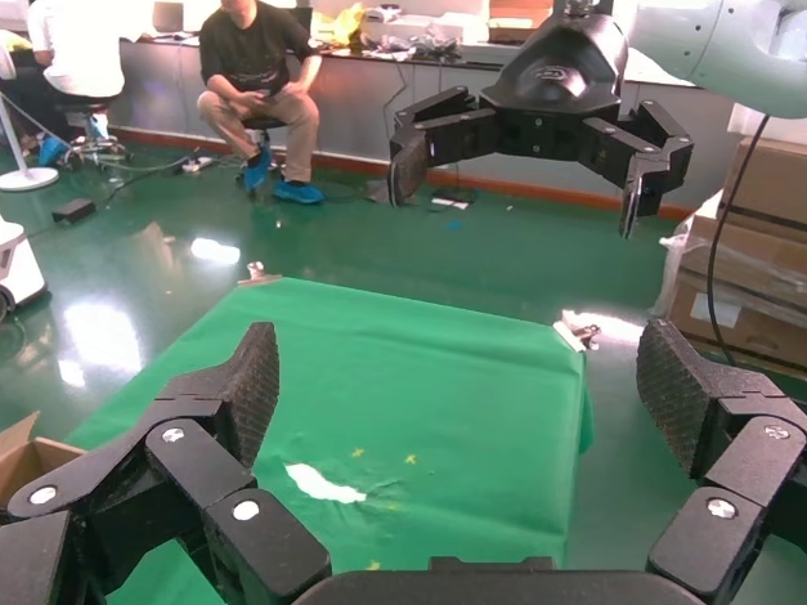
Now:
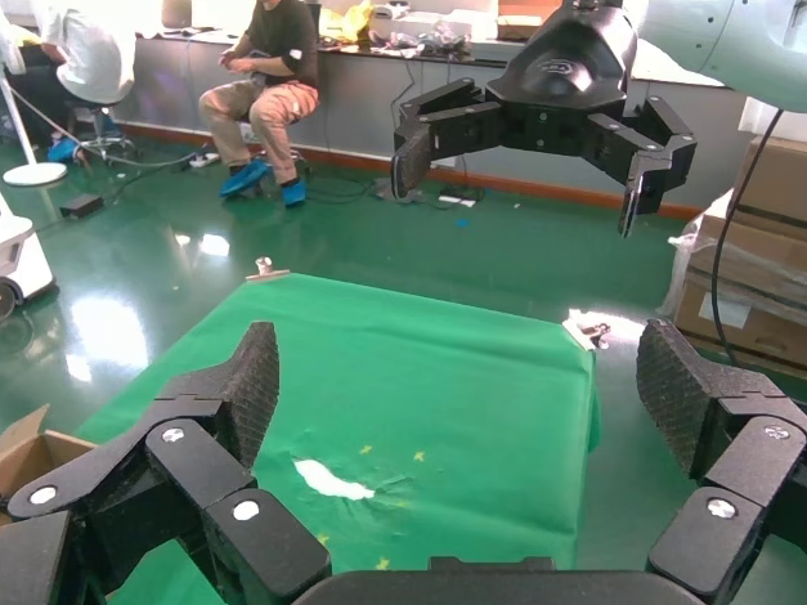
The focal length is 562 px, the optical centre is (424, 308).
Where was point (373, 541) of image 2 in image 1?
[364, 544]
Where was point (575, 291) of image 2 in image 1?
[568, 292]
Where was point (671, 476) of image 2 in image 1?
[669, 477]
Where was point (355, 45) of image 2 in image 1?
[347, 49]
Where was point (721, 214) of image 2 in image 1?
[711, 214]
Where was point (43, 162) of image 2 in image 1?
[34, 168]
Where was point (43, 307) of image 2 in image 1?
[35, 312]
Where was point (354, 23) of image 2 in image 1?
[346, 27]
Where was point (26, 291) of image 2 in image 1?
[18, 297]
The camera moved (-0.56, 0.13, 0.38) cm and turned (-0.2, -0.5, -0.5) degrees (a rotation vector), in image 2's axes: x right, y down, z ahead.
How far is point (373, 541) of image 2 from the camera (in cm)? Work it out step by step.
Same point in image 1: (364, 544)
Lens distortion: small
With the camera's turn undone = (364, 544) rotated by (0.2, 0.5, 0.5) degrees = (367, 541)
Disparity in x = 367 - 373 = -6 px, too small to triangulate
Depth: about 55.5 cm
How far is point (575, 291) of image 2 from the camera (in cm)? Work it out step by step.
Same point in image 1: (568, 292)
Lens distortion: small
With the camera's turn undone = (568, 292) rotated by (0.2, 0.5, 0.5) degrees = (573, 291)
Disparity in x = 573 - 575 = -2 px, too small to triangulate
Depth: about 240.4 cm
